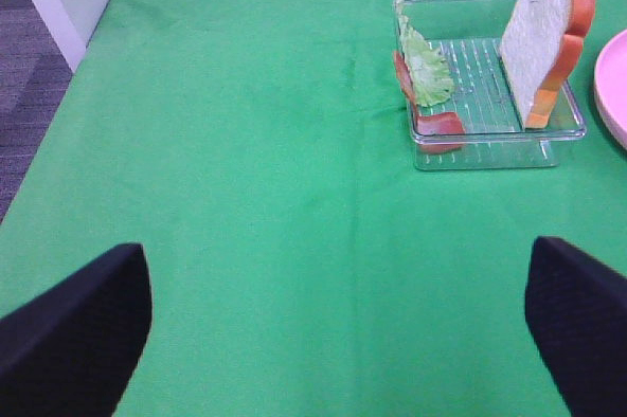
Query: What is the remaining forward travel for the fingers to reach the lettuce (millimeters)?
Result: About 407 millimetres, forward only.
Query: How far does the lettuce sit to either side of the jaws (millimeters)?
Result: Should be 95 millimetres to the right.
